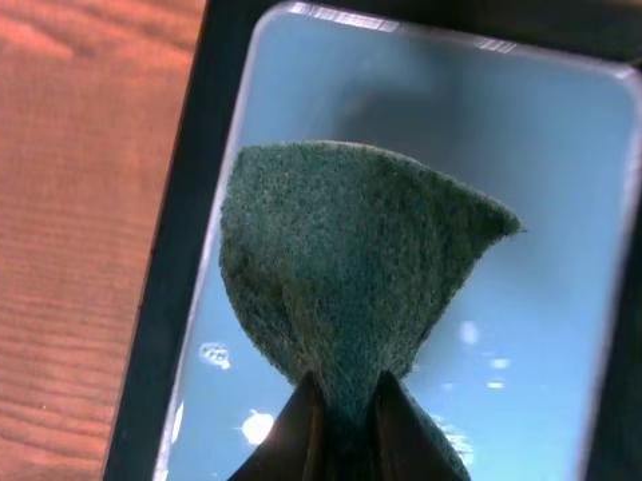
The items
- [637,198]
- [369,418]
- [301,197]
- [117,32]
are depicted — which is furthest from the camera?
[117,32]

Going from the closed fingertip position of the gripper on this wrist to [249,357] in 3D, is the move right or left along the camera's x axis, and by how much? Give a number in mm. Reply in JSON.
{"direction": "left", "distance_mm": 35}

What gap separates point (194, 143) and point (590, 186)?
169 millimetres

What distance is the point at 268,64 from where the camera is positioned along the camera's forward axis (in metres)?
0.191

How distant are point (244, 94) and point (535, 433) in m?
0.190

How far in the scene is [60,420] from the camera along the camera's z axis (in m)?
0.198

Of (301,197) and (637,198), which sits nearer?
(301,197)

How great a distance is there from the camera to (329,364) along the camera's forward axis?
95mm

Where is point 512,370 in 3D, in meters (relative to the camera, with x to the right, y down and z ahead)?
(0.081, 0.055, 0.177)

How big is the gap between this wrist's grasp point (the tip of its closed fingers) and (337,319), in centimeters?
1.6

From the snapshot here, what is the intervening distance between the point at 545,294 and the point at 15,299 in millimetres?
232

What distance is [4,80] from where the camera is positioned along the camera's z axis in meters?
0.206

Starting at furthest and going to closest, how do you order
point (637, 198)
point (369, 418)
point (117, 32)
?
point (117, 32), point (637, 198), point (369, 418)

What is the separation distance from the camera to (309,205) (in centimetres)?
10.6

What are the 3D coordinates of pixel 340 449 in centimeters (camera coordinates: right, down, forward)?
(0.4, 4.0, 8.3)

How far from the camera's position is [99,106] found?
20.2 cm

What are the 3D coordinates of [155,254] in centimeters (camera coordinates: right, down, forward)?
(-6.9, 0.6, 18.8)

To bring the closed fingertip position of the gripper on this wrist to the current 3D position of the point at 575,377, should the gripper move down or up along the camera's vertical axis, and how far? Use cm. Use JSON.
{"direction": "down", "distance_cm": 2.3}

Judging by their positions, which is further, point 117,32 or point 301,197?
point 117,32

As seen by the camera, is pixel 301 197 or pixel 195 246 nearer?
pixel 301 197

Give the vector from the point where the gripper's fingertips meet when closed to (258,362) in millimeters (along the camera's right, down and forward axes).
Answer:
(-31, 18, 91)

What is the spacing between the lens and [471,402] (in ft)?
0.584

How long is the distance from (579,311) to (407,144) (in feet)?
0.332

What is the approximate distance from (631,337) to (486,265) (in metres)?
0.065

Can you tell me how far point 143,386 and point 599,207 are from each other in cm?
20.7

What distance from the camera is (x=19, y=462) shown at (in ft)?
0.653

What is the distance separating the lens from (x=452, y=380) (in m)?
0.179
